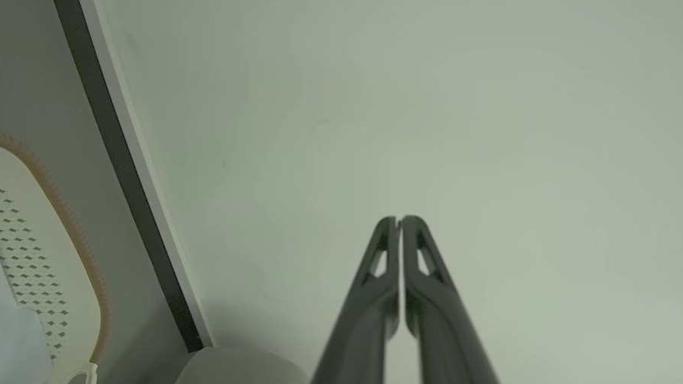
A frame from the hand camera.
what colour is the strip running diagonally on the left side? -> The diagonal strip is dark grey, with a lighter edge beside it.
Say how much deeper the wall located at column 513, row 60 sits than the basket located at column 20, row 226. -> around 8.6 cm
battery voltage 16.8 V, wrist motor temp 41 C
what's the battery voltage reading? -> The battery voltage is 16.8 V.
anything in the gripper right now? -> No, the jaws are closed with nothing visible between them.
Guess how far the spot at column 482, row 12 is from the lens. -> around 50.2 cm
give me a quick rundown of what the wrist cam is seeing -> A closed dark gripper in front of a plain pale surface, with a dark diagonal strip, a perforated cream object with a tan rim at the left, and a rounded greyish shape at the bottom.
